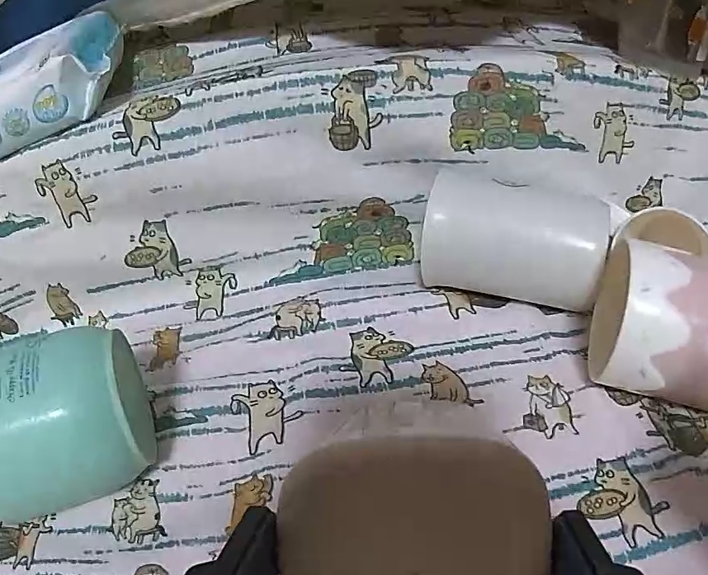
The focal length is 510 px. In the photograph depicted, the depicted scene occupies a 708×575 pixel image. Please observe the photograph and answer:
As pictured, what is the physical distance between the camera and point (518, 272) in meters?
0.298

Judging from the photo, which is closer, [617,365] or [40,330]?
[617,365]

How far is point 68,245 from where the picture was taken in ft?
1.062

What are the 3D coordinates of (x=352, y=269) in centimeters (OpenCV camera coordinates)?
(-0.1, -1.4, 38.1)

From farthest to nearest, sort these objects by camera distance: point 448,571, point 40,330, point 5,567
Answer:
point 40,330, point 5,567, point 448,571

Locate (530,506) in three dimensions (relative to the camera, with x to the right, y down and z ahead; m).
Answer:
(0.036, 0.044, 0.092)

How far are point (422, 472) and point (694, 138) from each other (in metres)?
0.413

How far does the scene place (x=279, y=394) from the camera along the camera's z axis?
0.284m

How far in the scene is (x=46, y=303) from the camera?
1.132 ft

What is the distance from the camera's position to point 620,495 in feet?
0.668

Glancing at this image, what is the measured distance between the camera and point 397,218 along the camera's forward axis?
36.9 cm

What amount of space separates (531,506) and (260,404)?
0.687ft

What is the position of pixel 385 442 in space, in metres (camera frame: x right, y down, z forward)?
(0.006, 0.032, 0.101)

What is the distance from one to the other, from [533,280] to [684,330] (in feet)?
0.351

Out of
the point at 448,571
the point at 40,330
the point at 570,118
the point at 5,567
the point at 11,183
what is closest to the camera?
the point at 448,571

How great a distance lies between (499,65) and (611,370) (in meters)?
0.212

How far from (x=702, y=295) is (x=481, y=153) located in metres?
0.183

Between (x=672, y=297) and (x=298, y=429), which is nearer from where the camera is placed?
(x=672, y=297)

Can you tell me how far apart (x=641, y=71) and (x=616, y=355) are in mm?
246

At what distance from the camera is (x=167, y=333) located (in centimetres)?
34.0

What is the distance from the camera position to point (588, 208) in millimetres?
286

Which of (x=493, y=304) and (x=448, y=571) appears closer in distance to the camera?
(x=448, y=571)

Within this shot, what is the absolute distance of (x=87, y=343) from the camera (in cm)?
21.4
